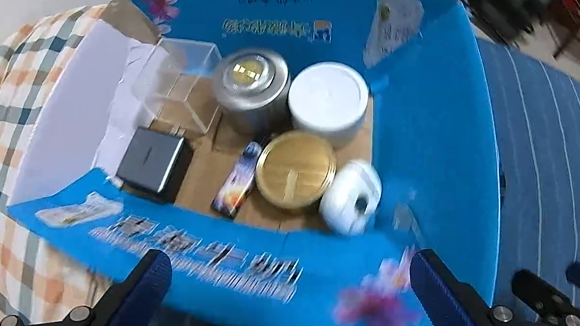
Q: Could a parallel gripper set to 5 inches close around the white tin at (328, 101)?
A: yes
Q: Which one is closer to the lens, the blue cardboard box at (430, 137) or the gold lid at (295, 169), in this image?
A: The blue cardboard box is closest.
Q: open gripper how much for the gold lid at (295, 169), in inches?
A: Something like 2.3 inches.
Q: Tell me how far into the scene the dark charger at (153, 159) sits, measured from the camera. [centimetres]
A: Somewhere near 23.6 centimetres.
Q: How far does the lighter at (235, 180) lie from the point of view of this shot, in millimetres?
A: Its depth is about 247 millimetres.
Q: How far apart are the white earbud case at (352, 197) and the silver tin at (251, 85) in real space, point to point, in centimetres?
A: Straight line: 11.9 centimetres.
